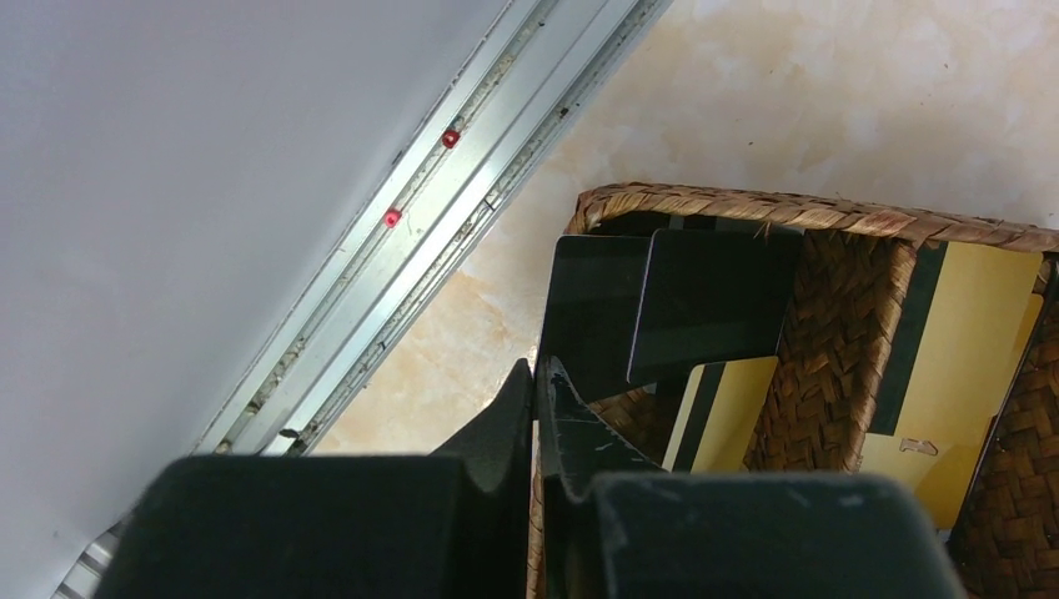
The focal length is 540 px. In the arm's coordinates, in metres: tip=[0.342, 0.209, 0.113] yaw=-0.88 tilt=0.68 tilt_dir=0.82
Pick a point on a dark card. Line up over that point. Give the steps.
Dark card: pixel (593, 311)
Going straight down, the gripper lands at: (544, 350)
Error right in the picture: about 0.015 m
Error up in the picture: about 0.010 m
Picture right, in the arm's axes = (cos(yaw), sin(yaw)) = (cos(-0.88), sin(-0.88)) = (0.637, -0.771)
Picture up, in the arm's axes = (-sin(yaw), cos(yaw)) = (0.771, 0.637)
Move = error right * picture right + error up * picture up = 0.015 * (0.637, -0.771) + 0.010 * (0.771, 0.637) = (0.017, -0.005) m
Target = tip + move = (0.342, 0.209) + (0.017, -0.005) = (0.359, 0.204) m
Length of the move = sqrt(0.017^2 + (-0.005)^2) = 0.018 m
Lined up before the move (within 0.02 m)? 0.018 < 0.02, so yes
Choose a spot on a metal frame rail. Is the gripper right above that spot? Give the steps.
Metal frame rail: pixel (425, 237)
Going straight down, the gripper lands at: (544, 350)
Error right in the picture: about -0.074 m
Error up in the picture: about 0.024 m
Picture right, in the arm's axes = (cos(yaw), sin(yaw)) = (cos(-0.88), sin(-0.88)) = (0.637, -0.771)
Picture up, in the arm's axes = (-sin(yaw), cos(yaw)) = (0.771, 0.637)
Move = error right * picture right + error up * picture up = -0.074 * (0.637, -0.771) + 0.024 * (0.771, 0.637) = (-0.029, 0.072) m
Target = tip + move = (0.342, 0.209) + (-0.029, 0.072) = (0.313, 0.281) m
Length of the move = sqrt((-0.029)^2 + 0.072^2) = 0.078 m
Lined up (within 0.02 m)? 0.078 >= 0.02, so no
